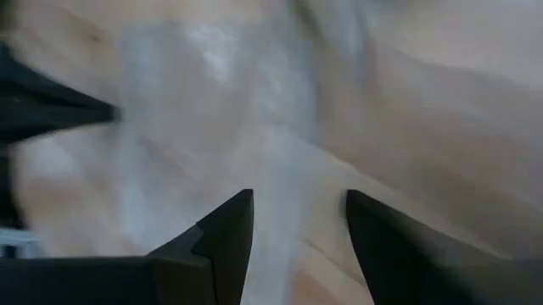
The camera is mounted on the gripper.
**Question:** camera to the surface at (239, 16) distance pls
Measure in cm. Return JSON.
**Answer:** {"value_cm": 13.8}

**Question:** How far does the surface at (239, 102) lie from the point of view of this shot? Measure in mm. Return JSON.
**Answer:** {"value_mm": 146}

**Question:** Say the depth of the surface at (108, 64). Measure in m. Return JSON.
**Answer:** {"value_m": 0.232}

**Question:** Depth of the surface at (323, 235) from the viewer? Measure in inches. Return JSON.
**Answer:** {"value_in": 4.9}

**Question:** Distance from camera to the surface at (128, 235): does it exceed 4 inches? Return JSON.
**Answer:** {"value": true}

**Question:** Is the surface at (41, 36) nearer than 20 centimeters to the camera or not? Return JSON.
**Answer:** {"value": false}

